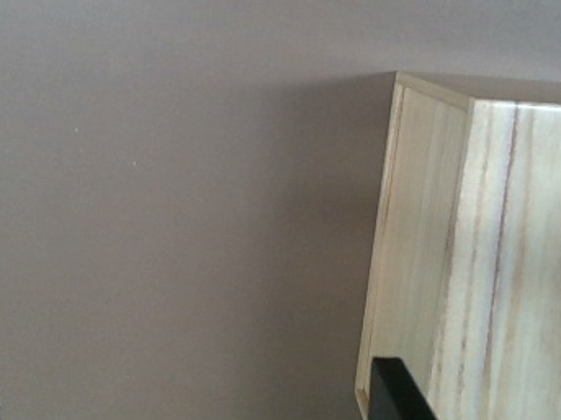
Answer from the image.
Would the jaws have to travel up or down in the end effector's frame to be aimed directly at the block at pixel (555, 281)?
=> down
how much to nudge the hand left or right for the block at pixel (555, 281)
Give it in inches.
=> 9.3 inches right
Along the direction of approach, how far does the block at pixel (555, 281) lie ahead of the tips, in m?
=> 0.264 meters
